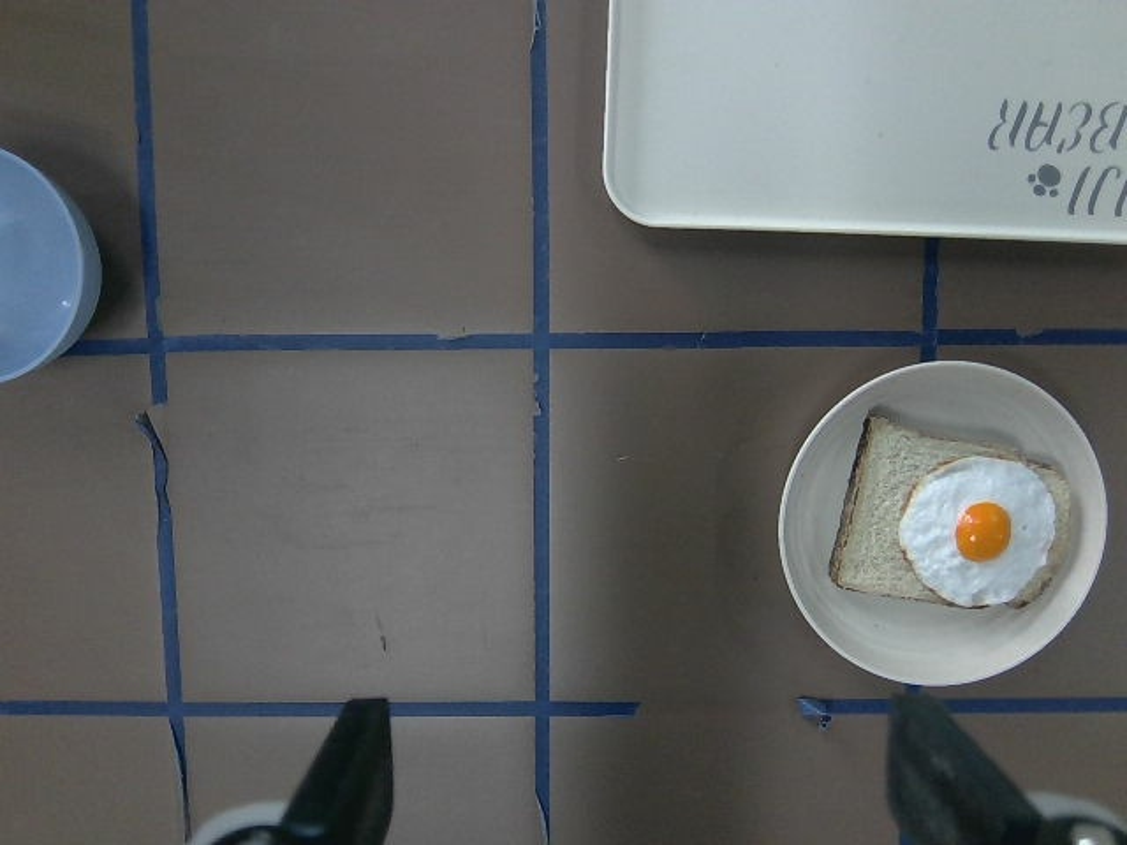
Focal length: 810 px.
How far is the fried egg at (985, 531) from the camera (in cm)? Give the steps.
Real size ≈ 9.5 cm
Opposite edges: (898, 531), (1053, 531)
Apparent size = 1053 − 898 = 155 px
Distance = focal length × real size ÷ apparent size = 810 × 9.5 ÷ 155 = 49.6 cm
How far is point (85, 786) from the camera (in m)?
0.542
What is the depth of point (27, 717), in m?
0.537
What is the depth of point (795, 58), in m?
0.490
